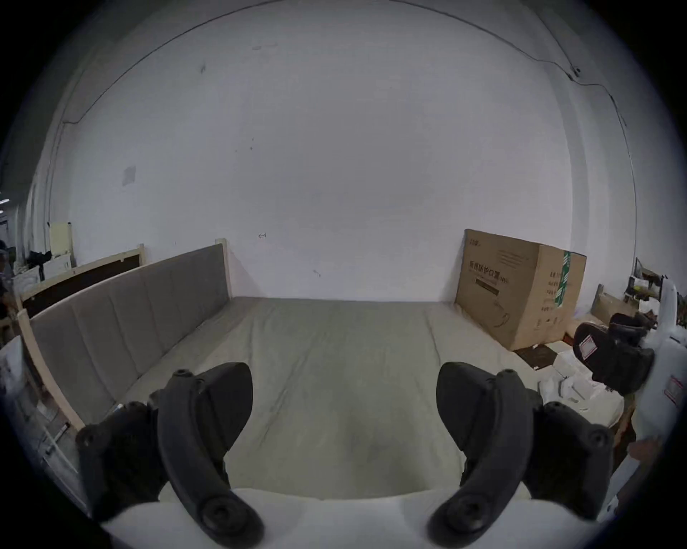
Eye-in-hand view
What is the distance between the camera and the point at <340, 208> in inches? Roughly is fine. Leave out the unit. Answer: 43
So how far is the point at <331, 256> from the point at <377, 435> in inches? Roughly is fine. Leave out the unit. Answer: 37
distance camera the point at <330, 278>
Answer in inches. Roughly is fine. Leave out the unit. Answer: 47
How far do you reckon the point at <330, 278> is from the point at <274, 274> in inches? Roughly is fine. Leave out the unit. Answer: 13
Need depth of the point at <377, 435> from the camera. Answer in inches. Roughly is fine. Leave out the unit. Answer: 15
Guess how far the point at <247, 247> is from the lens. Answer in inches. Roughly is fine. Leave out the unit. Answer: 45
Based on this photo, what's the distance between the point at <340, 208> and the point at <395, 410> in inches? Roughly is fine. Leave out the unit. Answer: 38
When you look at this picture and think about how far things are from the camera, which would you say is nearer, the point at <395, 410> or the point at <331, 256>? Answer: point at <395, 410>
